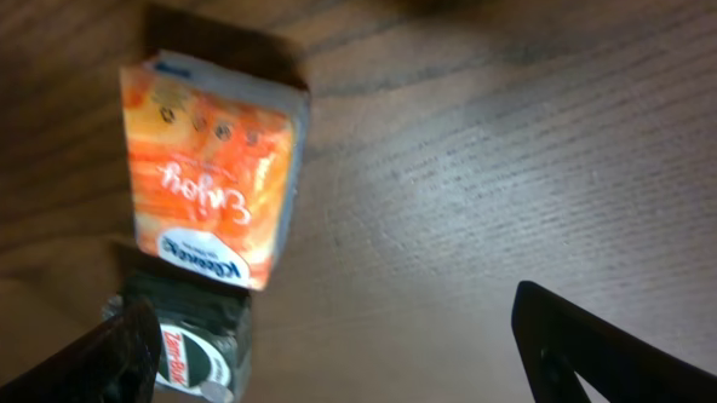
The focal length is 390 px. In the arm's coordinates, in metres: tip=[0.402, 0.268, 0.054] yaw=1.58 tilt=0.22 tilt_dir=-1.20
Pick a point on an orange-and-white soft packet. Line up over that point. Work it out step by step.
Orange-and-white soft packet: pixel (214, 120)
Where the gripper would land: (361, 198)
Offset right in the picture ≈ -0.040 m
Offset up in the picture ≈ 0.038 m
Picture right, in the arm's axes = (cos(yaw), sin(yaw)) = (cos(1.58), sin(1.58)) = (-0.009, 1.000)
Picture up, in the arm's axes = (-sin(yaw), cos(yaw)) = (-1.000, -0.009)
Move = offset right · picture right + offset up · picture up = -0.040 · (-0.009, 1.000) + 0.038 · (-1.000, -0.009) = (-0.038, -0.040) m
Goal = tip + move = (0.402, 0.268) + (-0.038, -0.040) = (0.364, 0.228) m
Distance to move = √((-0.038)² + (-0.040)²) = 0.055 m
Lined up already (within 0.02 m)? 0.055 ≥ 0.02, so no
